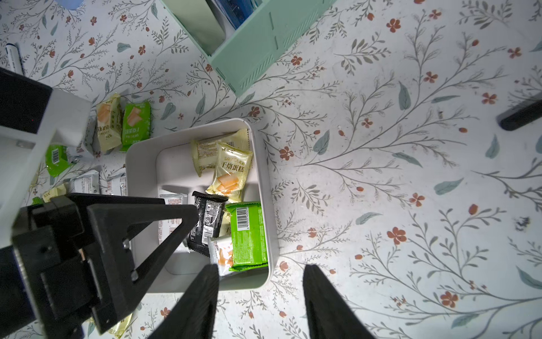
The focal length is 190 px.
Was the camera aimed too far left to have the storage box near (159, 158) centred? Answer: no
If the green packet near (136, 125) is the target, is a leftward correction in the camera view the wrong move? Answer: no
A crop window starts centred on the image; to bring it closer to the green packet near (136, 125), should it slide right or left? Answer: left
